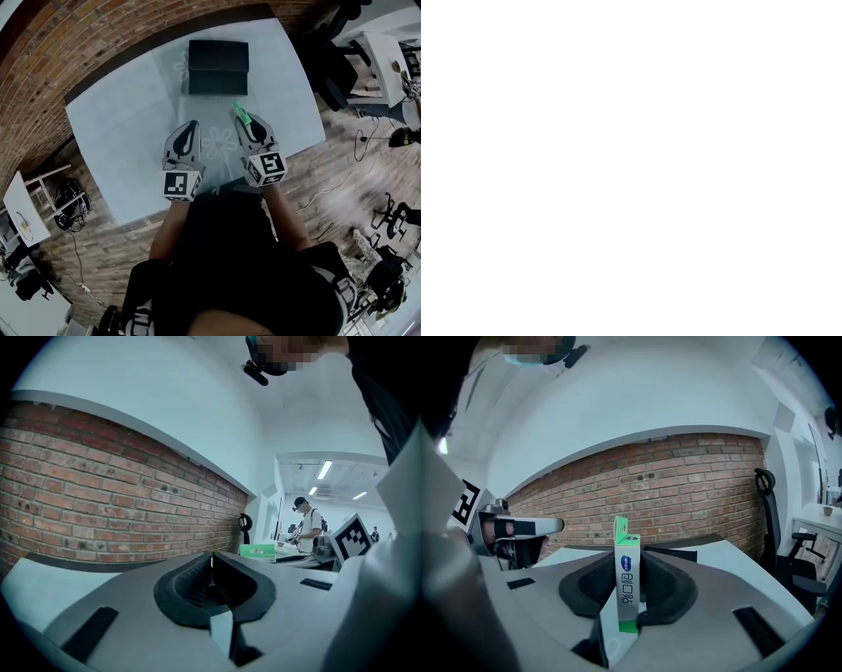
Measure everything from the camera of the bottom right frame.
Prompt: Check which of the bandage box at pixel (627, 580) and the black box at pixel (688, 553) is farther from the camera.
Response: The black box.

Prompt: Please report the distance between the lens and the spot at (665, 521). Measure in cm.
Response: Approx. 60.1 centimeters.

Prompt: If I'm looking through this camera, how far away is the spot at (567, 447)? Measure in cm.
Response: Approx. 52.9 centimeters.

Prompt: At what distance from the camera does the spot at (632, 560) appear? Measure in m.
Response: Approx. 0.086 meters.

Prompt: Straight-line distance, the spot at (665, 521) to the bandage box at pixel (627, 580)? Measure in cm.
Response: Approx. 56.3 centimeters.

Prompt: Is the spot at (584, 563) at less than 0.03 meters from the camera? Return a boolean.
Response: False

